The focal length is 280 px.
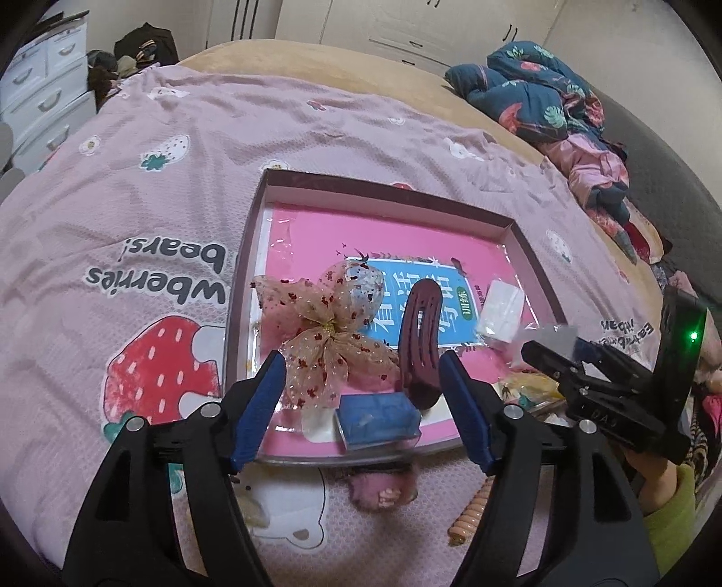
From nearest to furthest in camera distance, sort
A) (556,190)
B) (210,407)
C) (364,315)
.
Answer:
(210,407), (364,315), (556,190)

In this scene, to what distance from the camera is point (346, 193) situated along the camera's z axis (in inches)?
10.18

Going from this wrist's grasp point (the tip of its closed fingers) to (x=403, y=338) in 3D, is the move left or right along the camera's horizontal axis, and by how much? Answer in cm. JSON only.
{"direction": "right", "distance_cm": 3.2}

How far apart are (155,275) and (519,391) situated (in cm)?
31.3

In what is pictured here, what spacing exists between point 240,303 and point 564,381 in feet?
0.736

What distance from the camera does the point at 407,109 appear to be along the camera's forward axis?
48.9 cm

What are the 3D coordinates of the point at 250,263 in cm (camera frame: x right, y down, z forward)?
(-8.1, -1.8, 19.2)

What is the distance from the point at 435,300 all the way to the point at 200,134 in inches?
13.06

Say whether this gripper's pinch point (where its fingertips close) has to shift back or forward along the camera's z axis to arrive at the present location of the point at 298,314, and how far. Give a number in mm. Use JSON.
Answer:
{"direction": "forward", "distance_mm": 30}

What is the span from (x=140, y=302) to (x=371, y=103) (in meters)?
0.508

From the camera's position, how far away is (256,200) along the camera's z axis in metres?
0.204

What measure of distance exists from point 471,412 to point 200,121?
1.406 ft

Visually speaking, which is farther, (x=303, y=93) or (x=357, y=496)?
(x=303, y=93)

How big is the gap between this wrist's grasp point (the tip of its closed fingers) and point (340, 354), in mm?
36

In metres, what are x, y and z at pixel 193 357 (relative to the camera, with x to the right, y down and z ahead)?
(-0.111, 0.046, 0.156)

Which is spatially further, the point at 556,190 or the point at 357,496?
the point at 556,190

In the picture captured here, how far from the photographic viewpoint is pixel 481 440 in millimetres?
69

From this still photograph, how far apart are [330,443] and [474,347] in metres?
0.147

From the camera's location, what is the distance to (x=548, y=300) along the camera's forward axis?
0.260 m

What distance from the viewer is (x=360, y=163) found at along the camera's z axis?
32.0 cm

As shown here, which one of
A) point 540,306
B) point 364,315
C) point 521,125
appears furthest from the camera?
point 521,125

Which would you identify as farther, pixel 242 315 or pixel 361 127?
pixel 361 127

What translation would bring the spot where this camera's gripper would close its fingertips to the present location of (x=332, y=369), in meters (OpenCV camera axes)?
(-0.016, 0.011, 0.022)

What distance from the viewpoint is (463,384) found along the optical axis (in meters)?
0.091

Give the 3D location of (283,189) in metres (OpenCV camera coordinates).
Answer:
(-0.072, -0.091, 0.239)

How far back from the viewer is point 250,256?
0.633 feet

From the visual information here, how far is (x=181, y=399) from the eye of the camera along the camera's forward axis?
0.138 metres
